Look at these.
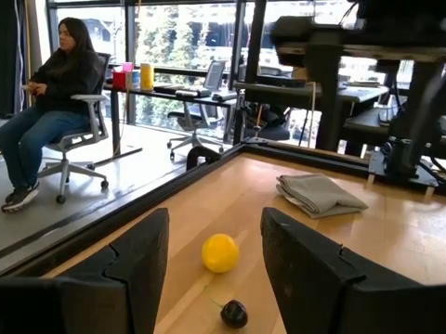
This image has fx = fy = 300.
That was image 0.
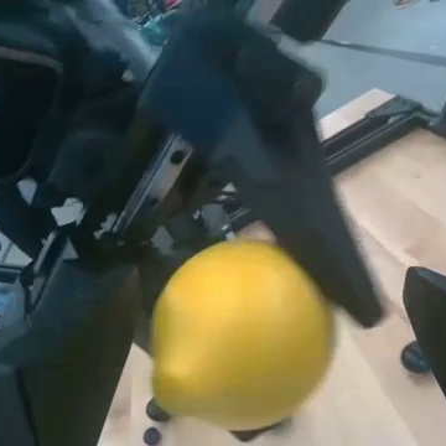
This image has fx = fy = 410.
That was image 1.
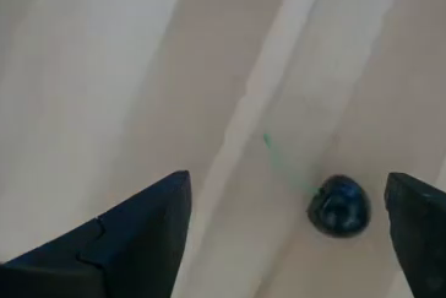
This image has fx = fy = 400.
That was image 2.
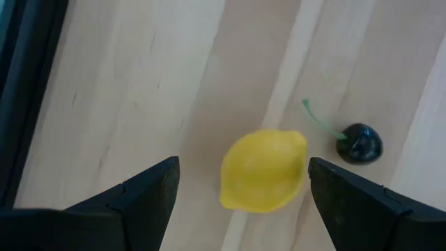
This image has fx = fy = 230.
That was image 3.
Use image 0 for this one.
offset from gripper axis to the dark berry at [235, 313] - 3.3 centimeters right, 16.9 centimeters down.
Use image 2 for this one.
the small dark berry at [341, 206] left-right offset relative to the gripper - 2.9 centimeters right.
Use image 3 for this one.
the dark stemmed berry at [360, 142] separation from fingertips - 8.0 centimeters.
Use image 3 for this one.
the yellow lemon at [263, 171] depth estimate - 11.8 centimeters.
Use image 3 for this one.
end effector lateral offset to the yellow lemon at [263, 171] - 1.0 centimeters right.
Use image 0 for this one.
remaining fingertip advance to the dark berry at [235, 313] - 12.3 centimeters.
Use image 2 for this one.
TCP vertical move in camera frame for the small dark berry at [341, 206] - Down.
